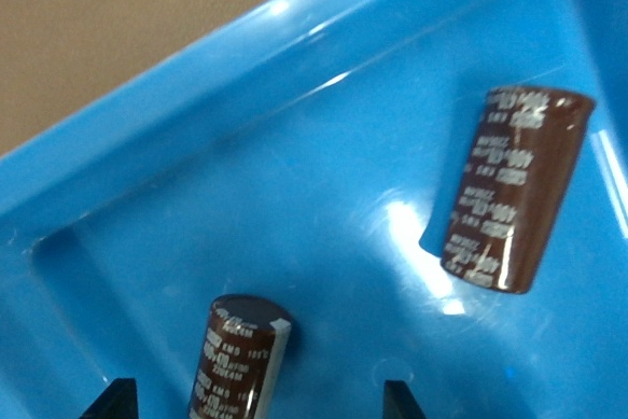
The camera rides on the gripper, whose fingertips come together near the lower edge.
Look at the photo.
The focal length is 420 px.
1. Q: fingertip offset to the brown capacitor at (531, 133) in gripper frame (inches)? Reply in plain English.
Expressed in the hand's own frame, the displacement to the brown capacitor at (531, 133) is 3.2 inches right, 3.9 inches up and 1.4 inches back.
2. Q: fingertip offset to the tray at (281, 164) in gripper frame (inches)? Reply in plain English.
Expressed in the hand's own frame, the displacement to the tray at (281, 164) is 0.3 inches right, 3.6 inches up and 0.3 inches back.
